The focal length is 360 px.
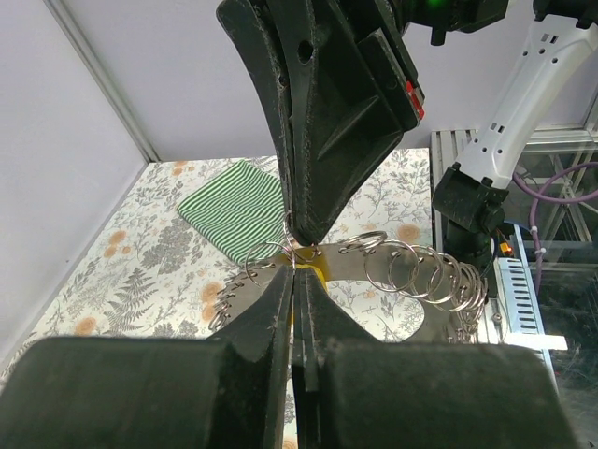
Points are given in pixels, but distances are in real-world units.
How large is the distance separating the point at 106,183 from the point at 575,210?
38.04 inches

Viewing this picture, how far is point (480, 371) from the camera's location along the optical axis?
0.104ft

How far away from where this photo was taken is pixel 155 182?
2.945 feet

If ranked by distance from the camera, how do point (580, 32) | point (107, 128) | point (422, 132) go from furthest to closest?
point (107, 128) → point (422, 132) → point (580, 32)

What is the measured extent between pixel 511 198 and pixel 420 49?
0.323m

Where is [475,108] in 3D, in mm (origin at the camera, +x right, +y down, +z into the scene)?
(359, -248, 744)

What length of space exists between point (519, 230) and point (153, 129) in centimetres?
86.5

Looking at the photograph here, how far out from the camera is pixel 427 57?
0.686 meters

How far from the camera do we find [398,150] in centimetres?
78.2

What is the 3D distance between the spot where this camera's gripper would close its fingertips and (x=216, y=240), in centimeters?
57.7

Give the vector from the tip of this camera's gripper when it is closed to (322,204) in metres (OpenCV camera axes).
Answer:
(0.013, -0.029, 0.007)

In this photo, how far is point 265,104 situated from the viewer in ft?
0.564

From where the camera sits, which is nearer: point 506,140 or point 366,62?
point 366,62

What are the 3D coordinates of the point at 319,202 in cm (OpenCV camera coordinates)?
(0.8, -1.1, 15.5)

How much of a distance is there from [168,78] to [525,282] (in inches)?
32.04

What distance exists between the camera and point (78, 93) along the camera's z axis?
792 millimetres

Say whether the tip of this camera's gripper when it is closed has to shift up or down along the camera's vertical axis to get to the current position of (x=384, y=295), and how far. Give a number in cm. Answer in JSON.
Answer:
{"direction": "down", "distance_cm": 8.2}

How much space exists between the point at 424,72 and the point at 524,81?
1.049 ft

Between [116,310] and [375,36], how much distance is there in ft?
2.149

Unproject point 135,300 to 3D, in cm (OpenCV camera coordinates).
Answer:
(-30.2, 13.0, 65.8)

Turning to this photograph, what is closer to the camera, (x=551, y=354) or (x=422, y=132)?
(x=551, y=354)

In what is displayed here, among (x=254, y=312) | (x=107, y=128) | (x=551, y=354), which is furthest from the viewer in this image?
(x=107, y=128)

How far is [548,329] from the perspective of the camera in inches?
18.60

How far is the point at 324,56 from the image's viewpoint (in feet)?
0.545

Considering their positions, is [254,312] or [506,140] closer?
[254,312]

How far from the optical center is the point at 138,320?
0.626m

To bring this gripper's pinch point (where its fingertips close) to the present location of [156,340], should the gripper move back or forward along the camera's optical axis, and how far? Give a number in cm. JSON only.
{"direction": "back", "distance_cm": 11.5}
